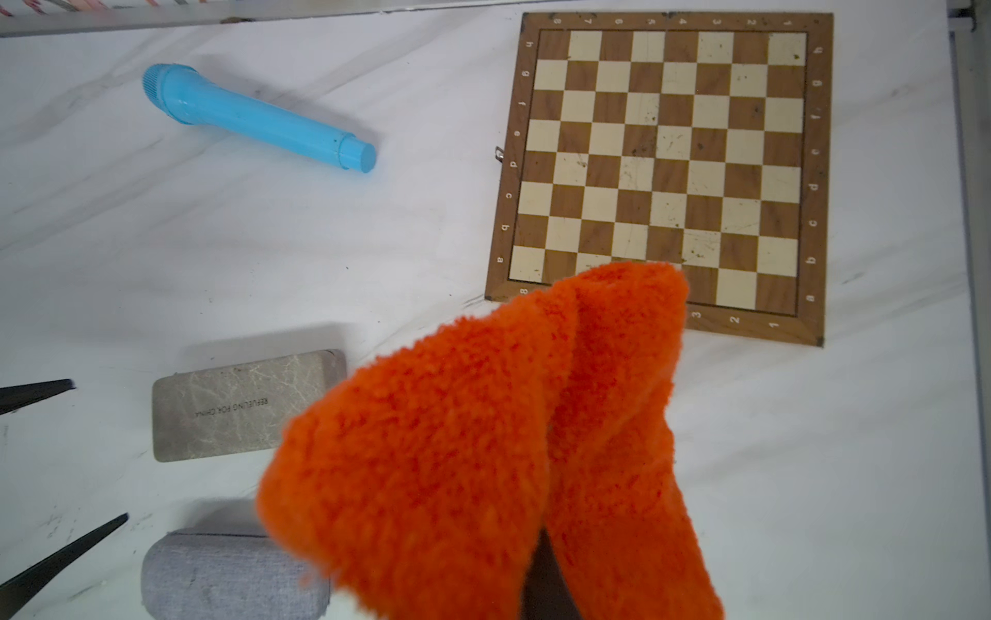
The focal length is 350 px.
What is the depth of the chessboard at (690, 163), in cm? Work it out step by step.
True span ≈ 24.3 cm
Edge pixels: (505, 142), (828, 180)
Apparent span = √((828 − 505)² + (180 − 142)²) = 325 px
Depth = focal length × true span / apparent span = 350 × 24.3 / 325 = 26.2 cm
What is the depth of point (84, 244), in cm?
36.3
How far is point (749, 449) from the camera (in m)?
0.25
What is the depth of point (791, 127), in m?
0.26
